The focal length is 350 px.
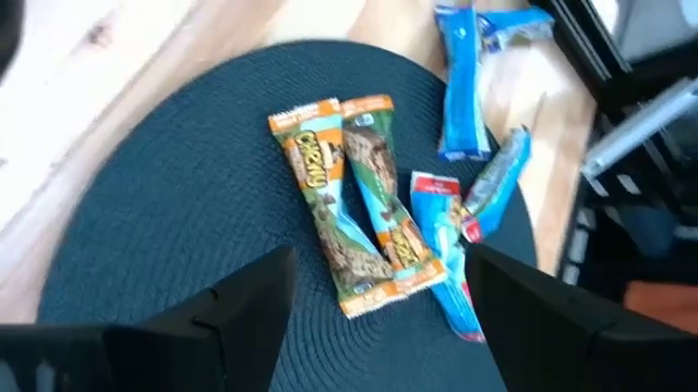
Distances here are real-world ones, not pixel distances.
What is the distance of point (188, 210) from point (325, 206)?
74mm

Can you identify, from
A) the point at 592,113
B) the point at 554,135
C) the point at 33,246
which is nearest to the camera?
the point at 33,246

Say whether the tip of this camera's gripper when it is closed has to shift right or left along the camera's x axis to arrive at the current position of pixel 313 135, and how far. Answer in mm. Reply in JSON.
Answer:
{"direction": "left", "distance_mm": 33}

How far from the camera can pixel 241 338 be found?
6.7 centimetres

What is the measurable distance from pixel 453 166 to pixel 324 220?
0.144 metres

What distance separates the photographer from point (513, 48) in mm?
367

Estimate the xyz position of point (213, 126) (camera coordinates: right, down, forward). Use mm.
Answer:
(-78, -41, 197)

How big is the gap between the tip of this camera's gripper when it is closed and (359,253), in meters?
0.105

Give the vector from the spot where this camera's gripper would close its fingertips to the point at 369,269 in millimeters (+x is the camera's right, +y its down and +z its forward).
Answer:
(1, 24, 107)

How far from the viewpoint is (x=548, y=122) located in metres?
0.392

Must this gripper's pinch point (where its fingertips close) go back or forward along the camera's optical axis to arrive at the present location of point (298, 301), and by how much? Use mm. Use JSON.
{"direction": "forward", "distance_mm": 106}

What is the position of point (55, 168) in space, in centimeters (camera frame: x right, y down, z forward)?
(-13.6, -1.4, 16.0)

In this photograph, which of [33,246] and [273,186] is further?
[273,186]

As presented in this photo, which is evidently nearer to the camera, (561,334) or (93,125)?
(561,334)

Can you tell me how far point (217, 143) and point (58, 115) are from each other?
71 millimetres

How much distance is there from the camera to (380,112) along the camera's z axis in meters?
0.234

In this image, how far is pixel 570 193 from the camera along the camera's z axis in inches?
15.97

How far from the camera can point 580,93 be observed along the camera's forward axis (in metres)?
0.439

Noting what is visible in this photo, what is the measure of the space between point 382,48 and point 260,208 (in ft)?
0.505

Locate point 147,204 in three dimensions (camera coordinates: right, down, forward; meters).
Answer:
(-0.103, 0.002, 0.177)

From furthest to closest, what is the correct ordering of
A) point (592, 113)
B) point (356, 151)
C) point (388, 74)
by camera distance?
point (592, 113) > point (388, 74) > point (356, 151)

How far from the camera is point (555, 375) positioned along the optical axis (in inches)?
2.65

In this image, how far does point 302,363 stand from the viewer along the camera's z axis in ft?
0.701

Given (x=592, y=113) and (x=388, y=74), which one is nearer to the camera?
(x=388, y=74)

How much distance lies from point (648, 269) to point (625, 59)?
5.557ft

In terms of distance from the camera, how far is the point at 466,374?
287mm

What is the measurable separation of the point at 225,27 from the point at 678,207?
69.5 cm
